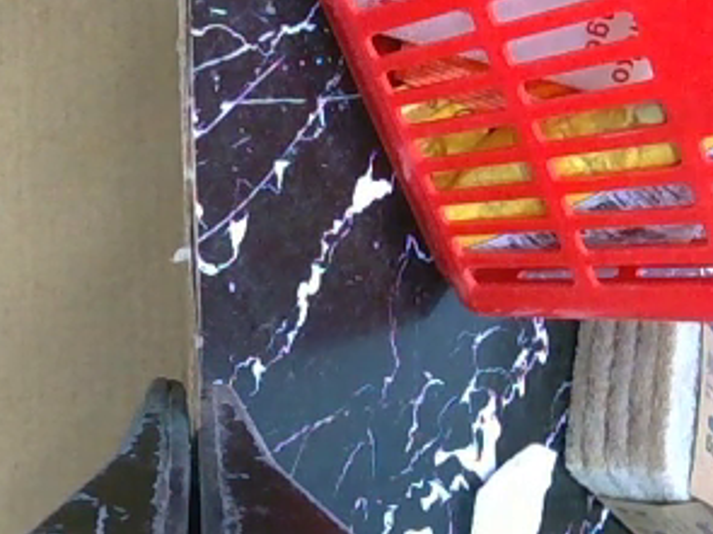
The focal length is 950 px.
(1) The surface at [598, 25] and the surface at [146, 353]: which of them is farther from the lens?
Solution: surface at [598, 25]
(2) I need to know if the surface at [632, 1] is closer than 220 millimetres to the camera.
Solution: nope
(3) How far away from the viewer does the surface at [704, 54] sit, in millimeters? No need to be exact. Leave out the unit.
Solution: 294
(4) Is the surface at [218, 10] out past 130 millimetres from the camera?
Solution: yep
